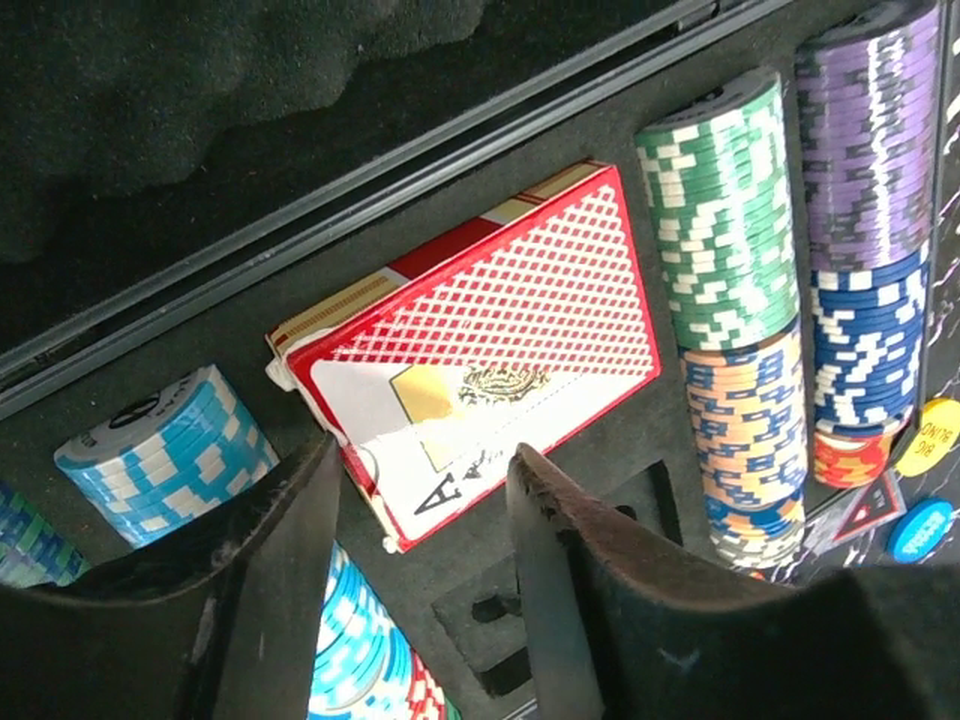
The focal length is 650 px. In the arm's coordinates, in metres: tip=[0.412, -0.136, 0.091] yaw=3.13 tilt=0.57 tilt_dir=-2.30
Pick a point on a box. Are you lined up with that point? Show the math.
Box: at (482, 345)
Spot straight below the gripper: (402, 421)
Error right in the picture ≈ 0.021 m
Error up in the picture ≈ 0.016 m
Picture right, in the arm's axes = (cos(yaw), sin(yaw)) = (cos(3.13), sin(3.13)) = (-1.000, 0.012)
Picture up, in the arm's axes = (-sin(yaw), cos(yaw)) = (-0.012, -1.000)
Move = error right × picture right + error up × picture up = 0.021 × (-1.000, 0.012) + 0.016 × (-0.012, -1.000) = (-0.021, -0.016) m
Target = tip + move = (0.412, -0.136) + (-0.021, -0.016) = (0.391, -0.152) m
Distance to move = √((-0.021)² + (-0.016)²) = 0.026 m
Lined up (within 0.02 m)? 0.026 ≥ 0.02, so no
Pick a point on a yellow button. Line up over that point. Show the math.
Yellow button: at (942, 411)
Spot straight below the gripper: (402, 421)
Error right in the picture ≈ 0.344 m
Error up in the picture ≈ -0.102 m
Picture right, in the arm's axes = (cos(yaw), sin(yaw)) = (cos(3.13), sin(3.13)) = (-1.000, 0.012)
Picture up, in the arm's axes = (-sin(yaw), cos(yaw)) = (-0.012, -1.000)
Move = error right × picture right + error up × picture up = 0.344 × (-1.000, 0.012) + (-0.102) × (-0.012, -1.000) = (-0.343, 0.106) m
Target = tip + move = (0.412, -0.136) + (-0.343, 0.106) = (0.069, -0.030) m
Distance to move = √((-0.343)² + 0.106²) = 0.359 m
Lined up before the move (within 0.02 m)? 0.359 ≥ 0.02, so no
